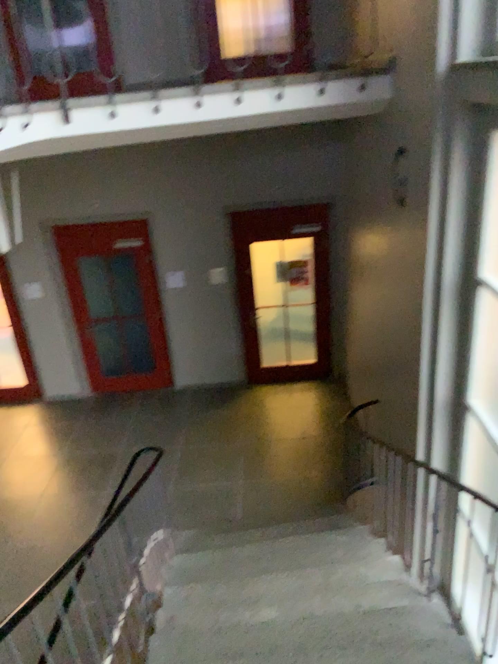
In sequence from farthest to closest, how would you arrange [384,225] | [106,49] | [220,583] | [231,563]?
[384,225] → [231,563] → [220,583] → [106,49]

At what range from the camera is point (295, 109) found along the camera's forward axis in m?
3.90

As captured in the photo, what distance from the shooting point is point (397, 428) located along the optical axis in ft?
14.3

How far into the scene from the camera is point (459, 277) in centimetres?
337

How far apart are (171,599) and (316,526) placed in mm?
1537

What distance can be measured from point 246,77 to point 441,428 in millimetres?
2675

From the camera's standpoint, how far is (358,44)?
12.1 ft

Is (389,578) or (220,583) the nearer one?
(389,578)

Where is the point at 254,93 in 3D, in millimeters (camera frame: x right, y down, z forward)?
(44, -1612, 3818)

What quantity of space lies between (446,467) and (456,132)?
7.11 ft

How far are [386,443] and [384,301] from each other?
1276mm

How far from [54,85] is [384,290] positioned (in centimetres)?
302

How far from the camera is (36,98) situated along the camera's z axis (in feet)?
10.7

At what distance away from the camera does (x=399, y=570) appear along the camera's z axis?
3535 mm

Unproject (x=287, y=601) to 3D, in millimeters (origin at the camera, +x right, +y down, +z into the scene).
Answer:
(239, 1653, 3271)

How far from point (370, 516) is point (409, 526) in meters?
0.60

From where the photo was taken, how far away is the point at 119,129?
11.5 ft

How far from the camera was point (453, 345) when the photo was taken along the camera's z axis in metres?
3.54

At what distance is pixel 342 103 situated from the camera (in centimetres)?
391

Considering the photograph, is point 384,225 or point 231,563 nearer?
point 231,563

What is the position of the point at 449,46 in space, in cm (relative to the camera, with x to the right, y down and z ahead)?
(107, -148, 291)

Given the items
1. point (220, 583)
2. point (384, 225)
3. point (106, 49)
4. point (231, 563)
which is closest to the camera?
point (106, 49)
